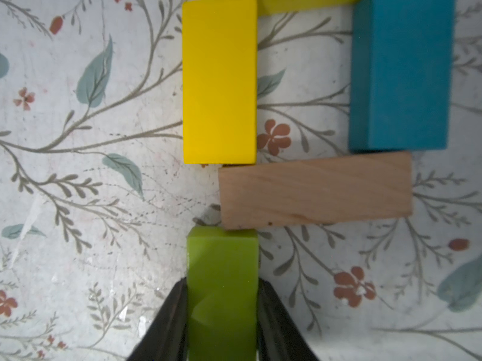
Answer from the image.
The gap from the gripper tips to the teal block near 401,30 is around 123 millimeters.
The sideways and vertical offset from the gripper's axis to the green block near 222,252 is 1 millimeter to the left and 27 millimeters up.
You point straight at the yellow block near 220,23 after moving 3 millimeters to the left and 103 millimeters up.
The alignment correction needed for the plain wood block near 355,187 in the end effector's frame is 51 millimeters to the right and 49 millimeters up.
Ignoring sideways offset, the yellow block near 220,23 is ahead of the fingertips along the tool axis by 34 millimeters.
The along-axis distance from the fingertips to the plain wood block near 355,187 works out to 7 millimeters.
